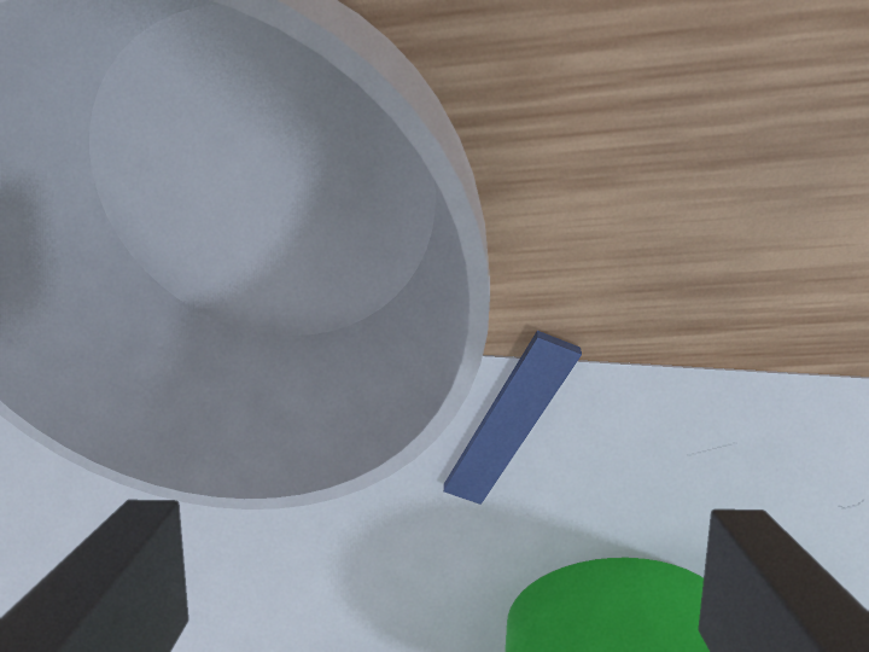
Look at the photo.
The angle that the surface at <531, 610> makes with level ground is 86 deg.
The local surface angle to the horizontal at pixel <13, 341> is 87 deg.
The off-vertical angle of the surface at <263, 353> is 23 deg.
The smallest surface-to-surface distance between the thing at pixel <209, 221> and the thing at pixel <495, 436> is 31 mm.
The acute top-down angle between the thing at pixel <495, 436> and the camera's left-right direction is 68 deg.
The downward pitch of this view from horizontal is 56 deg.
